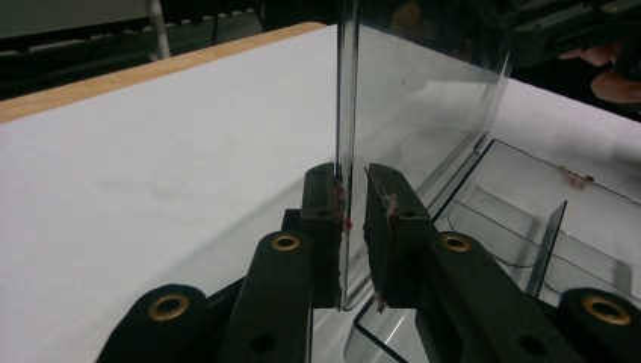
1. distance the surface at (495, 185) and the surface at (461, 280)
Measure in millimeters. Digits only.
218
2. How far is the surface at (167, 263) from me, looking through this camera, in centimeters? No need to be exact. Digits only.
18
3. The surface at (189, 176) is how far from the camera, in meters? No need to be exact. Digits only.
0.24
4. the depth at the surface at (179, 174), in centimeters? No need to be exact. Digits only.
24
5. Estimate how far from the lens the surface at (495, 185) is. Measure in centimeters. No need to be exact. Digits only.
25
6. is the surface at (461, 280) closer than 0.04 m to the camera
No
